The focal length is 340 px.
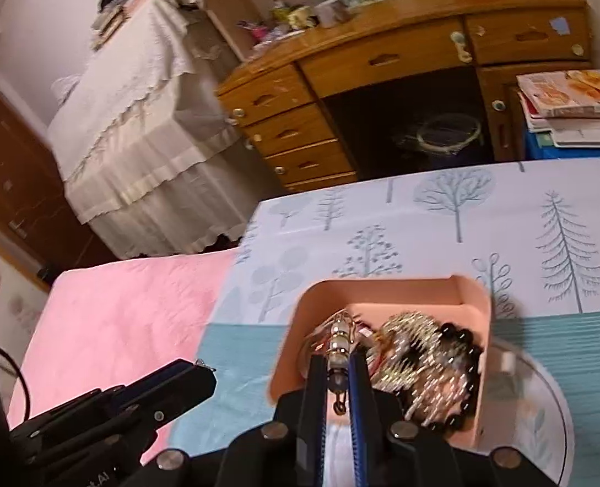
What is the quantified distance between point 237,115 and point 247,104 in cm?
6.8

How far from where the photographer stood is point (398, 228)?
0.369 metres

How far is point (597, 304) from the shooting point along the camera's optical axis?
0.648 feet

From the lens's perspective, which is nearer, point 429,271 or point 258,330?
point 429,271

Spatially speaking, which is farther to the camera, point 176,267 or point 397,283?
point 176,267

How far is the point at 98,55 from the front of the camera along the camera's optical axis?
4.004ft

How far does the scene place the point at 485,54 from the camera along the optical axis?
685 millimetres

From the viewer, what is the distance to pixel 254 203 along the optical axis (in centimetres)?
140.0

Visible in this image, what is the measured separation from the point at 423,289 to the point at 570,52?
84.3 centimetres

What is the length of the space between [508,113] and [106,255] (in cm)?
326.9

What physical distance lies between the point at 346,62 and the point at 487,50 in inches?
15.65

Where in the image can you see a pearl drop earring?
(338,343)

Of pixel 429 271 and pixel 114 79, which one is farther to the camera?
pixel 114 79

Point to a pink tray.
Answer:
(467, 289)

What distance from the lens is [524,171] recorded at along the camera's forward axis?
0.320 meters

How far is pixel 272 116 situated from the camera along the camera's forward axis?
3.650 ft

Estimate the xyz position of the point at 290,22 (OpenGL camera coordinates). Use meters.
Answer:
(-0.064, 0.893, -1.146)

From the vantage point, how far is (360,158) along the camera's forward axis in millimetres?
1208

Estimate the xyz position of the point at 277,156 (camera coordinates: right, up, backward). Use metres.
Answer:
(-0.090, 0.335, -1.268)
